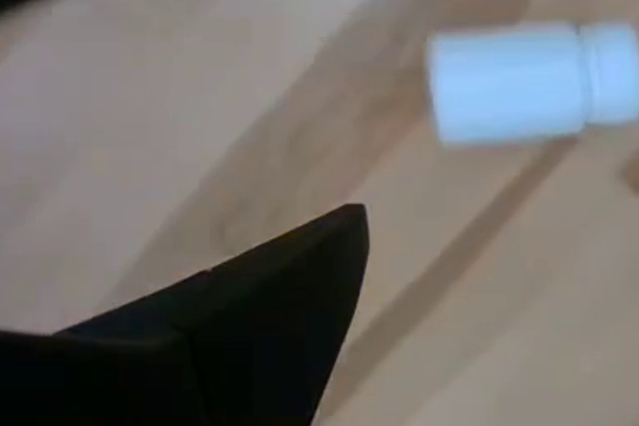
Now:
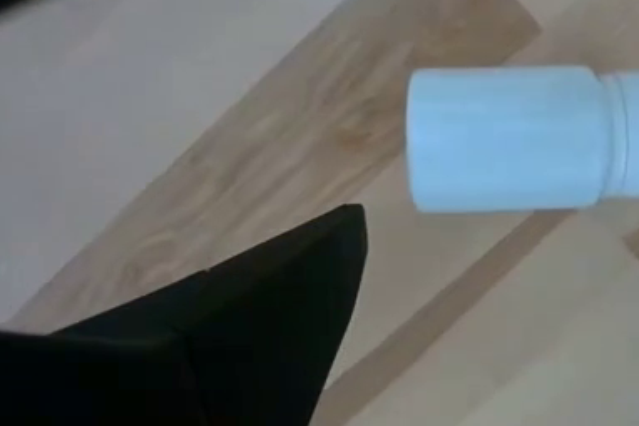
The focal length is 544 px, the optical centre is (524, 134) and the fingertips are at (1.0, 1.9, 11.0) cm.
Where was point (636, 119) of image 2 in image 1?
[605, 61]
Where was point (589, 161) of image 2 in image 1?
[572, 95]
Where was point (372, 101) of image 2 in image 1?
[401, 71]
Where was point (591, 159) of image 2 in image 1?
[573, 93]
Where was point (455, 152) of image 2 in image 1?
[471, 93]
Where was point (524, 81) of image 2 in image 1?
[521, 37]
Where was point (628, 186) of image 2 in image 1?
[605, 114]
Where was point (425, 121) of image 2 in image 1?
[448, 73]
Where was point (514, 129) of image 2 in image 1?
[514, 73]
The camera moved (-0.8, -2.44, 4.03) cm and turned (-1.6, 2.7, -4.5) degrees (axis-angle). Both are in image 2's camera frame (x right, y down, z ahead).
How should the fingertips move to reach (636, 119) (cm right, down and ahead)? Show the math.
In image 1: (605, 61)
Lens distortion: small
With the camera's turn undone = (605, 61) rotated by (1.6, -2.7, 4.5) degrees = (585, 52)
Shift in y = 52 - 119 = -67 px
Pixels from centre = 52 - 134 = -82 px
Depth = (focal length × move down - pixels from centre × move ahead) / shift = (544 × (-2.44) - (-82) × 4.03) / (-67) = (-1327.36 - (-330.46)) / (-67) = -996.9 / (-67) = 14.9 cm
Right of the camera = (x - centre x) × depth / focal length = (636 - 524) × 14.9 / 544 = 3.1 cm
Down from the camera = (y - centre y) × depth / focal length = (119 - 134) × 14.9 / 544 = -0.4 cm
From the fingertips = (right, down, depth) - fingertips = (3.1, -0.4, 14.9) - (1.0, 1.9, 11.0) = (2.1, -2.3, 3.9) cm
Would closing now pinch that exact spot? no
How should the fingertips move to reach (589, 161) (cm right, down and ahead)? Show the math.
In image 1: (572, 95)
Lens distortion: small
With the camera's turn undone = (572, 95) rotated by (1.6, -2.7, 4.5) degrees = (550, 83)
Shift in y = 83 - 161 = -78 px
Pixels from centre = 83 - 134 = -51 px
Depth = (focal length × move down - pixels from centre × move ahead) / shift = (544 × (-2.44) - (-51) × 4.03) / (-78) = (-1327.36 - (-205.53)) / (-78) = -1121.83 / (-78) = 14.4 cm
Right of the camera = (x - centre x) × depth / focal length = (589 - 524) × 14.4 / 544 = 1.7 cm
Down from the camera = (y - centre y) × depth / focal length = (161 - 134) × 14.4 / 544 = 0.7 cm
From the fingertips = (right, down, depth) - fingertips = (1.7, 0.7, 14.4) - (1.0, 1.9, 11.0) = (0.7, -1.2, 3.4) cm
Would closing now pinch that exact spot? no
